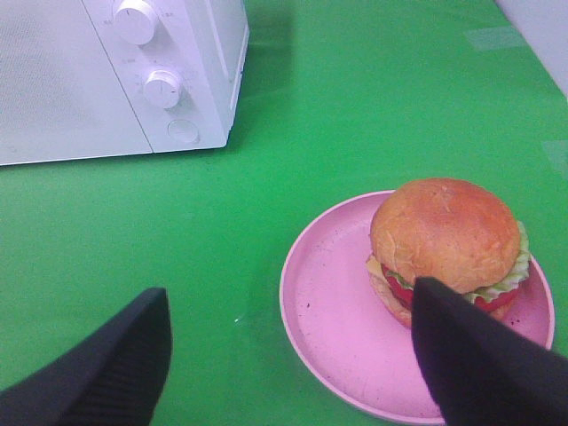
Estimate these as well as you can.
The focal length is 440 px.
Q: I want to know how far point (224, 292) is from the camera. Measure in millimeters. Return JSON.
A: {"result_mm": 407}
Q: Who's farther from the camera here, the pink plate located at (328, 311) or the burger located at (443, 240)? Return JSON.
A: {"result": "pink plate"}
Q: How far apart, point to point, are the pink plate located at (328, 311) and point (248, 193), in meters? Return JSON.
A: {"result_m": 0.17}
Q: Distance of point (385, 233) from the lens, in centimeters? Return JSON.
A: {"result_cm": 32}
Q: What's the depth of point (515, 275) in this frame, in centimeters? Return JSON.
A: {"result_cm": 31}
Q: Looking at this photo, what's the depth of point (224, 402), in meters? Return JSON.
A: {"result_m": 0.34}
